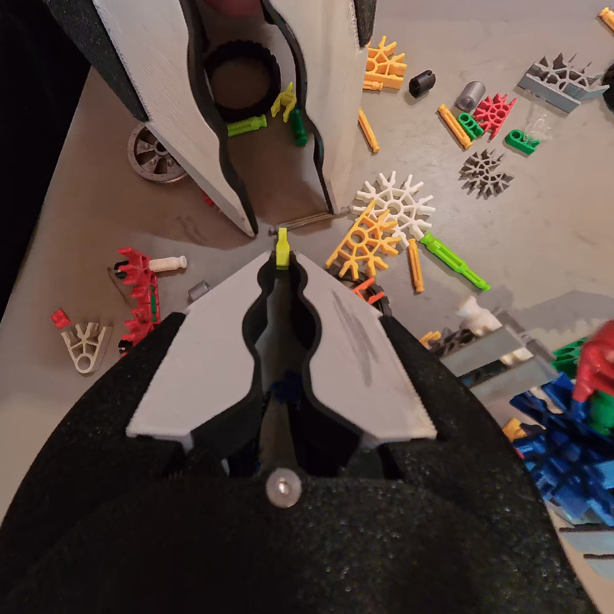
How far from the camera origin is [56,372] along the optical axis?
5.92 inches

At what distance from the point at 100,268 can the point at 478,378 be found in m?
0.172

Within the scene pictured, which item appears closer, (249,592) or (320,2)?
(249,592)

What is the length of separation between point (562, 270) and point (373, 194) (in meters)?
0.093

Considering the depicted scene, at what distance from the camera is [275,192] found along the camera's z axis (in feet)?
0.517

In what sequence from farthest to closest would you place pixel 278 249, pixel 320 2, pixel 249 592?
pixel 278 249, pixel 320 2, pixel 249 592

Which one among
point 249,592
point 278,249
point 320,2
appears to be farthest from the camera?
point 278,249

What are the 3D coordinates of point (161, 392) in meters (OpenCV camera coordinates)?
(-0.034, 0.019, 0.071)

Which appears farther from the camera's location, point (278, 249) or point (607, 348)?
point (278, 249)

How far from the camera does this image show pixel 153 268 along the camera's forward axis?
0.147 meters

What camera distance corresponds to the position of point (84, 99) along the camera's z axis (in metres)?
0.161

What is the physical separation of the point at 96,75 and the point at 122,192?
0.074 metres

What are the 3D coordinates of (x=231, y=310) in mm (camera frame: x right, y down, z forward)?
(-24, 1, 96)

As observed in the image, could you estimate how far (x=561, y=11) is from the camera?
6.36 inches

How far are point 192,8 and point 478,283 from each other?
0.151m

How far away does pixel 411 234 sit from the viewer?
15.4 cm

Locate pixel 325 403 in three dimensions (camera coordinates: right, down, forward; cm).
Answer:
(0.4, 2.1, 7.2)

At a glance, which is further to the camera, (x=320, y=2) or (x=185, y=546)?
(x=320, y=2)

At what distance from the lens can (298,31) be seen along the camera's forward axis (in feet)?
0.301

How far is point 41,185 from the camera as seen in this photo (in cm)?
15.6

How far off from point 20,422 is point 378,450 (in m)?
0.178

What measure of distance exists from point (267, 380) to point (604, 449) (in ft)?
0.369

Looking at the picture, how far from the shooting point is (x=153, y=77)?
95mm
